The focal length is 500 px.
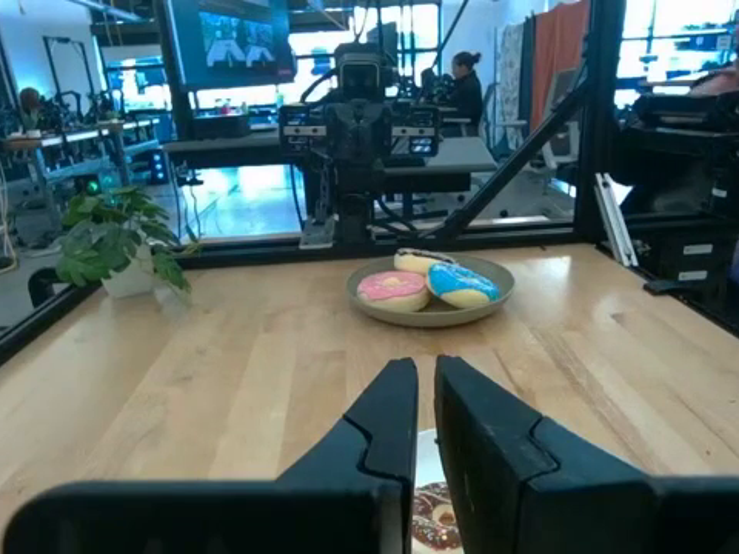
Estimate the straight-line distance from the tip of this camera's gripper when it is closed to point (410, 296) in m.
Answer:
0.439

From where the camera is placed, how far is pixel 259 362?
490mm

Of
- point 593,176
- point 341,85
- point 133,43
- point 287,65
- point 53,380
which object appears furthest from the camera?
point 133,43

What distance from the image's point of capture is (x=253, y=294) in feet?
2.154

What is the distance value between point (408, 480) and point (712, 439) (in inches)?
14.88

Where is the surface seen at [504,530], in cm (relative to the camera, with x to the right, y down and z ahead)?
(1.8, 3.4, 6.5)

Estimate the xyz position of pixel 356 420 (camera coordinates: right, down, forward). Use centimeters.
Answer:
(-0.2, 2.2, 7.5)

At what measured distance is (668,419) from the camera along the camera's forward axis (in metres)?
0.365

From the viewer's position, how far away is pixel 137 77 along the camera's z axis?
4101 mm

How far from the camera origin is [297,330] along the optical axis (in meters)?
0.552

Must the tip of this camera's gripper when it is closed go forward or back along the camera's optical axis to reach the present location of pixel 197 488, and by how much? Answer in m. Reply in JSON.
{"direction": "back", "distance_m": 0.073}

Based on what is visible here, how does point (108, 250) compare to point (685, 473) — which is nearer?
point (685, 473)

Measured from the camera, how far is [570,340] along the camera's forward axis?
0.490 meters

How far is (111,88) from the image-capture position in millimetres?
4079

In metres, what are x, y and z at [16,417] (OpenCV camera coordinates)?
(-0.302, 0.120, 0.423)

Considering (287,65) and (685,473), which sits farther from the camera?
(287,65)

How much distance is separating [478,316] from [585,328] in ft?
0.360

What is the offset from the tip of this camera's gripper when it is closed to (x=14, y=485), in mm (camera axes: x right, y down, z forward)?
(-258, 125, 235)

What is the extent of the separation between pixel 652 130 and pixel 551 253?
28.1cm

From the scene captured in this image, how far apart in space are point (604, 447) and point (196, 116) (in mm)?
1198

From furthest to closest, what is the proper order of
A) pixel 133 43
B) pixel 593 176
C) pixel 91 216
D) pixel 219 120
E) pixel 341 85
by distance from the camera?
pixel 133 43 > pixel 219 120 > pixel 593 176 > pixel 91 216 > pixel 341 85

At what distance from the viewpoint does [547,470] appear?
0.195 feet

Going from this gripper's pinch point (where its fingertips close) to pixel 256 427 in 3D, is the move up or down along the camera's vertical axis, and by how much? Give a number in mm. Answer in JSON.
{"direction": "down", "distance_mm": 98}

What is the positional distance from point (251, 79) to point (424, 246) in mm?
883

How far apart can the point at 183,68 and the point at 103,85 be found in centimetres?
362.9

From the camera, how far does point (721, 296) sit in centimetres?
81.9
